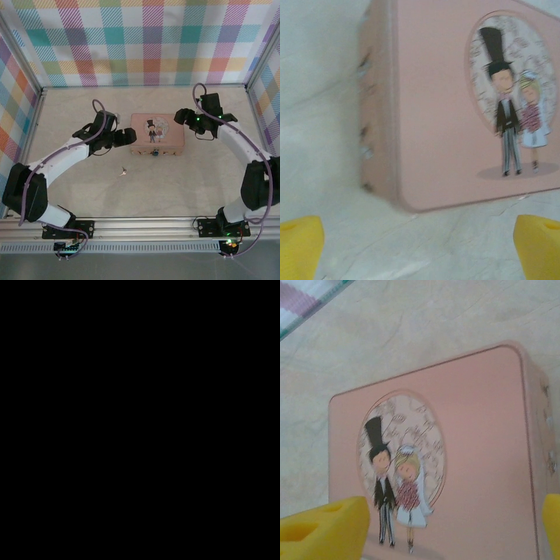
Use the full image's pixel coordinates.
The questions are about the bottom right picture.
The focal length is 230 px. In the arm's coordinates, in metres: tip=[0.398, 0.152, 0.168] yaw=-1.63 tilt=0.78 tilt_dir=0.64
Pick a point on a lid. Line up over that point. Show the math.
Lid: pixel (465, 473)
Where the gripper would land: (510, 483)
Error right in the image ≈ -0.034 m
Error up in the image ≈ 0.005 m
Image right, in the arm's axes = (cos(yaw), sin(yaw)) = (cos(-1.63), sin(-1.63)) = (-0.059, -0.998)
Image up, in the arm's axes = (-sin(yaw), cos(yaw)) = (0.998, -0.059)
Move = error right × image right + error up × image up = -0.034 × (-0.059, -0.998) + 0.005 × (0.998, -0.059) = (0.007, 0.034) m
Target = tip + move = (0.398, 0.152) + (0.007, 0.034) = (0.405, 0.186) m
Length of the move = √(0.007² + 0.034²) = 0.035 m
Lined up already (within 0.02 m)? 0.035 ≥ 0.02, so no
